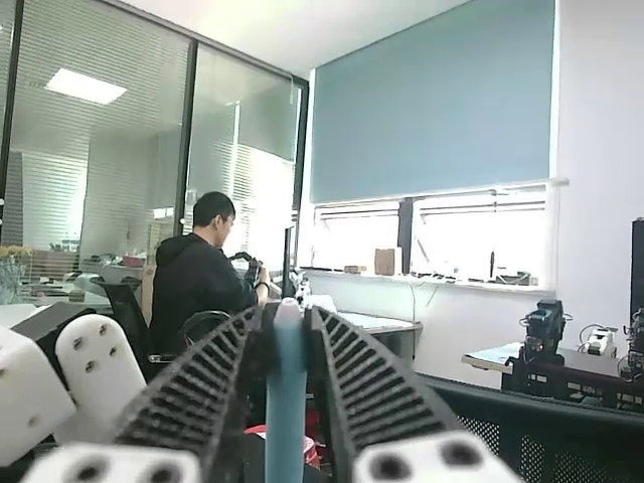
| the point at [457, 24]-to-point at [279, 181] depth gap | 84 centimetres |
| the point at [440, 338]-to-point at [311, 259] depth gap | 84 centimetres |
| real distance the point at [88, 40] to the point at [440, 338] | 272 centimetres |
